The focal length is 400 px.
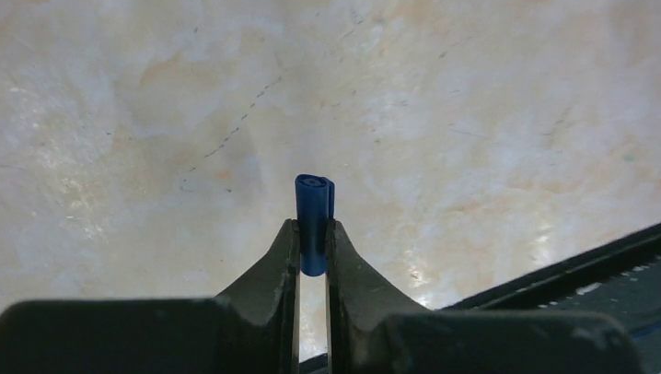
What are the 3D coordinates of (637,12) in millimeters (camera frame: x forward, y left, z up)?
(210, -160, 91)

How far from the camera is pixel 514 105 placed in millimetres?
211

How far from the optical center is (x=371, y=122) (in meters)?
0.193

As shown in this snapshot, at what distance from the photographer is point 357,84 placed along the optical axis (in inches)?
7.24

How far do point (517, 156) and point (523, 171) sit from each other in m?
0.011

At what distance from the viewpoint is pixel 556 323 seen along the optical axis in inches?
1.36

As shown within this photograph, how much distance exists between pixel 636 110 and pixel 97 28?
0.282m

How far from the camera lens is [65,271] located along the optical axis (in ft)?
0.591

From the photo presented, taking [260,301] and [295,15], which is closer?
[260,301]

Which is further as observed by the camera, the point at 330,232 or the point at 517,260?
the point at 517,260

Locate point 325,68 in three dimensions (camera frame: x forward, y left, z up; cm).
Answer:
(17.8, 0.3, 5.3)

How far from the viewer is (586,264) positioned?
0.273 m

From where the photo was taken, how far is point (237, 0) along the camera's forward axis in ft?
0.518

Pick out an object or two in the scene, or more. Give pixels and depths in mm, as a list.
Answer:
- small blue marker cap (313,204): 136 mm

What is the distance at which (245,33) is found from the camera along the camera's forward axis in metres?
0.163

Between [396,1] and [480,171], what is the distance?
0.333 feet

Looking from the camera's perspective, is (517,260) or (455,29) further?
(517,260)

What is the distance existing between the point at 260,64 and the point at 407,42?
0.068 m
